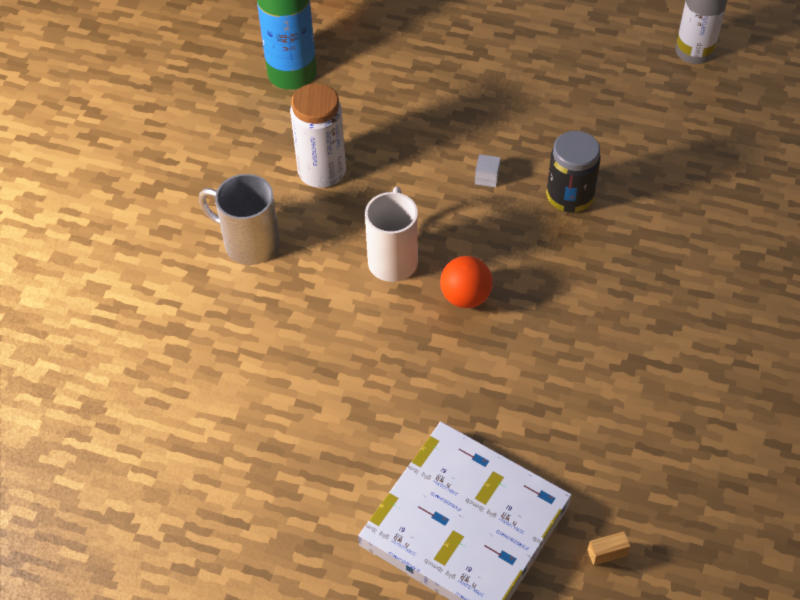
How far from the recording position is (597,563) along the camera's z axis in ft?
5.07

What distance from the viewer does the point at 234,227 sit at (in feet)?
5.70

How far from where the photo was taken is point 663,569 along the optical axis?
1.54 meters

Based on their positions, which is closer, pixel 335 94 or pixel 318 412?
pixel 318 412

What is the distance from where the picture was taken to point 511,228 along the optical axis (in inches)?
72.17

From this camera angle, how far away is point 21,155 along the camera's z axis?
192.3 centimetres

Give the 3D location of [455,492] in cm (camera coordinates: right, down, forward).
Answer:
(6.6, 23.0, 157.1)

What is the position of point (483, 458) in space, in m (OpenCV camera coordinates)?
(0.101, 0.193, 1.597)

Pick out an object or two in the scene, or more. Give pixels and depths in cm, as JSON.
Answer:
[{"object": "mug", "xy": [394, 247], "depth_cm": 172.1}, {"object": "jar", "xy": [573, 171], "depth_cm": 177.4}]

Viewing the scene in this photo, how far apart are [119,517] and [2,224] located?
50.2cm

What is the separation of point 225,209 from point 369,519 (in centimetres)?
48.3

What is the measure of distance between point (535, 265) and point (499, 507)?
0.38 metres

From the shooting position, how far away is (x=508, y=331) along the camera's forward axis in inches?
68.34

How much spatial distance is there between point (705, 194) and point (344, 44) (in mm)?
603

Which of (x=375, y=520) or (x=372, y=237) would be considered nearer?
(x=375, y=520)

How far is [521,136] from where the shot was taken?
75.96 inches

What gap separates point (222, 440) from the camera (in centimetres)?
165.0

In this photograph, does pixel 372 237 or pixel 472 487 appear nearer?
pixel 472 487
